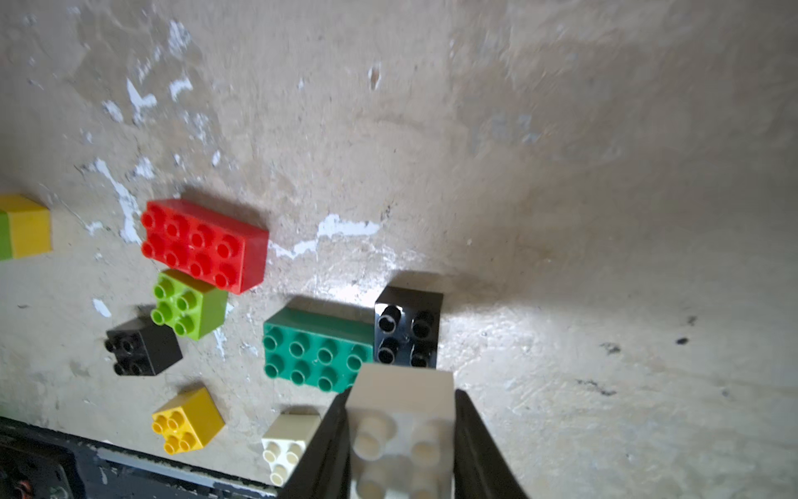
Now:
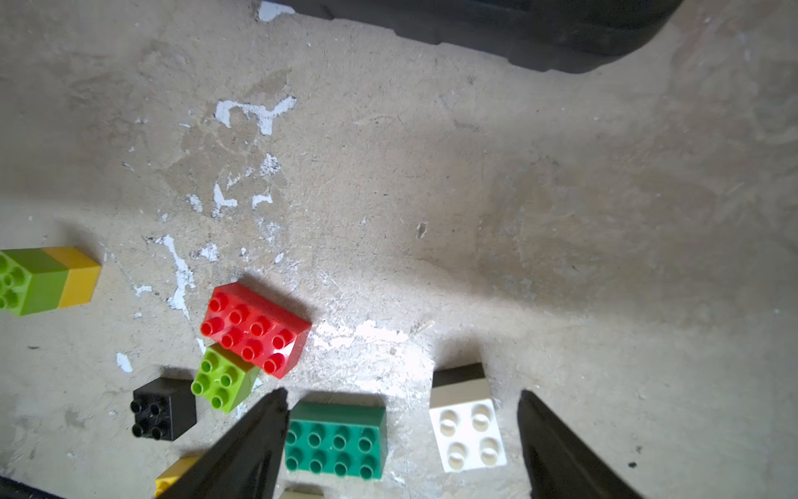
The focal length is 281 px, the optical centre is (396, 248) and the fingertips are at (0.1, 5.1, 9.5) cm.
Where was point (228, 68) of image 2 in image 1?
out of view
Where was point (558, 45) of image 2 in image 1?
out of view
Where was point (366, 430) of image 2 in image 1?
[355, 347]
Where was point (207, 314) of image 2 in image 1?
[146, 234]
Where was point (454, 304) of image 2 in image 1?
[430, 171]
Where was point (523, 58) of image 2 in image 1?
out of view
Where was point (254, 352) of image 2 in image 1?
[203, 268]
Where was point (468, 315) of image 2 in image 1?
[450, 183]
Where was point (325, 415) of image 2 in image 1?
[304, 324]
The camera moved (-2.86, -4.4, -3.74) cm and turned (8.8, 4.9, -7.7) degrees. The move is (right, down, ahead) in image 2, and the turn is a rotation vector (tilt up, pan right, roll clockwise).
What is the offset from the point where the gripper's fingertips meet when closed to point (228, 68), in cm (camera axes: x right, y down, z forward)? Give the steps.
Same point in image 1: out of view, so can't triangulate
Depth ≈ 19.2 cm
Right of the camera ≈ -11.5 cm
Down from the camera ≈ -11.5 cm
From the fingertips = (right, down, depth) − fingertips = (-11.5, -11.5, 19.2) − (0.1, 5.1, 9.5) = (-11.6, -16.6, 9.7) cm
Would the fingertips close on that exact spot? no
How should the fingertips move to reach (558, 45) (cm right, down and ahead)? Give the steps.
Same point in image 1: out of view, so can't triangulate
Depth ≈ 12.2 cm
Right of the camera ≈ 7.0 cm
Down from the camera ≈ -8.2 cm
From the fingertips = (right, down, depth) − fingertips = (7.0, -8.2, 12.2) − (0.1, 5.1, 9.5) = (6.9, -13.3, 2.7) cm
Would the fingertips close on that exact spot? no
